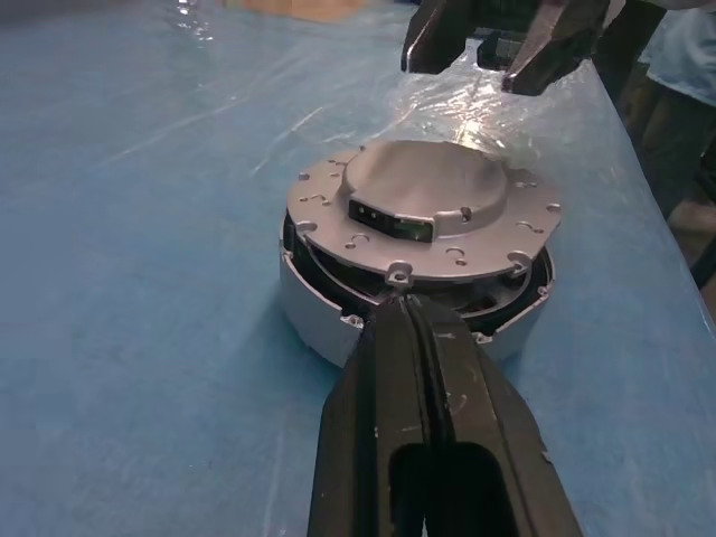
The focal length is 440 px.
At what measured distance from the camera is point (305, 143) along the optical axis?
0.915ft

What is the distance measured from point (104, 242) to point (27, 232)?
3.5cm

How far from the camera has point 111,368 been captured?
13.8 cm

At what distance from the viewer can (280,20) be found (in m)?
0.552

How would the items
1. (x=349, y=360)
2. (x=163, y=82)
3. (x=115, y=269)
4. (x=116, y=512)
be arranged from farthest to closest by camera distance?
(x=163, y=82)
(x=115, y=269)
(x=116, y=512)
(x=349, y=360)

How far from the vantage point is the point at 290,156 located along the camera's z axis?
264mm

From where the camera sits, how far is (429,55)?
0.570 feet

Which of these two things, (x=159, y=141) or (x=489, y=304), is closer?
(x=489, y=304)

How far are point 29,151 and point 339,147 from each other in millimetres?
177

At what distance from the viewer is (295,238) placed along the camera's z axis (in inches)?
5.61

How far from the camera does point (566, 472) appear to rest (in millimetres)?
123

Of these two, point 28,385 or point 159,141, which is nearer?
point 28,385

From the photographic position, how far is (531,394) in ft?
0.473

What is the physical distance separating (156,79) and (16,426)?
30.8 cm

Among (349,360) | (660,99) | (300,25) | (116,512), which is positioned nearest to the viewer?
(349,360)

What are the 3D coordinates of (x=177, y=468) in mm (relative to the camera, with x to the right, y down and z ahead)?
(-49, 52, 116)

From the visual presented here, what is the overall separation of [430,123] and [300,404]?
0.254 metres

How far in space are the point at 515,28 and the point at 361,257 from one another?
0.128 m

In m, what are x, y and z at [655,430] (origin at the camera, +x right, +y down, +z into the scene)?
(0.092, 0.049, 0.136)

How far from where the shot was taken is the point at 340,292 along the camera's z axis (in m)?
0.130

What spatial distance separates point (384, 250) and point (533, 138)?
0.804 ft

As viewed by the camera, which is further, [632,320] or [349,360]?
[632,320]

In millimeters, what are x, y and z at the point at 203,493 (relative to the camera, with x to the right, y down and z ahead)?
(-40, 57, 111)
